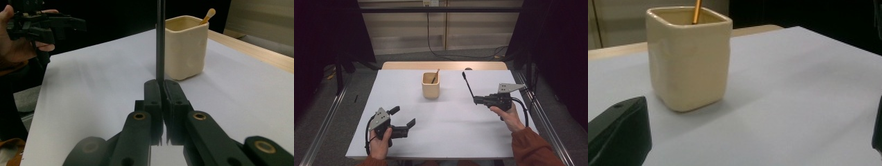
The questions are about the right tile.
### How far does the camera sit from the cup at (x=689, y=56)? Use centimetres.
25

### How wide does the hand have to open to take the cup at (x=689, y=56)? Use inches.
4

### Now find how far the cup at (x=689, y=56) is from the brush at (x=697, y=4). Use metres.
0.10

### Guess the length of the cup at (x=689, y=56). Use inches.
5

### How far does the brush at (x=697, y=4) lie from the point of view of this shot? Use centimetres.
30

